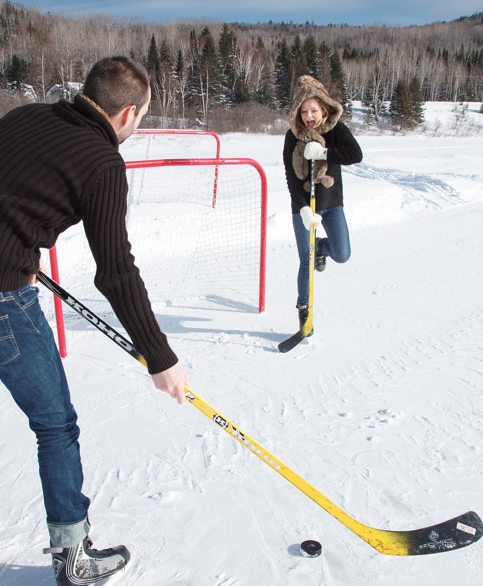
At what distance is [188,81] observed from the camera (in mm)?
50774

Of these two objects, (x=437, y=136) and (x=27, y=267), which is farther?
(x=437, y=136)

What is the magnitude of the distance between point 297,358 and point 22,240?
2.66 meters

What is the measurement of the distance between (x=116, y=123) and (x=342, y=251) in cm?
289

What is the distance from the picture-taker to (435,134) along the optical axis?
44.3m

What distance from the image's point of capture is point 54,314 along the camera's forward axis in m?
4.96

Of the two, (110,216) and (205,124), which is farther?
(205,124)

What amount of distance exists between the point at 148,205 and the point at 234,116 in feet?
103

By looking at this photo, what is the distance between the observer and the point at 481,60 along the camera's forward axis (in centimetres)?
7589

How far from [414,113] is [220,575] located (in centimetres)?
5139

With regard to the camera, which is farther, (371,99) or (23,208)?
(371,99)

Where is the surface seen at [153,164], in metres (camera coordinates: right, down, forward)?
(-0.79, -1.16, 4.73)

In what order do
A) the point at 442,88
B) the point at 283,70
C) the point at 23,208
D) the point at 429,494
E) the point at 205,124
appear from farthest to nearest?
1. the point at 442,88
2. the point at 283,70
3. the point at 205,124
4. the point at 429,494
5. the point at 23,208

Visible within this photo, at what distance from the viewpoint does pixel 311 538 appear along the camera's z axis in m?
2.20

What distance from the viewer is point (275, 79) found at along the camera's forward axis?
58.1 meters

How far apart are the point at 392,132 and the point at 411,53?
134ft

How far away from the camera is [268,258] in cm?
686

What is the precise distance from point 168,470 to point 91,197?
1.60 metres

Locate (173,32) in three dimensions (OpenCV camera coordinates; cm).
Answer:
(-854, -3271, 6614)

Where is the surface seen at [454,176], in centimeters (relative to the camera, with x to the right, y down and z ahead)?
(512, -281, 1289)

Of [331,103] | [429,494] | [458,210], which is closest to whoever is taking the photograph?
[429,494]

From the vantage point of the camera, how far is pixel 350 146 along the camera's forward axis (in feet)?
13.2

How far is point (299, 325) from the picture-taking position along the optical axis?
4.54m
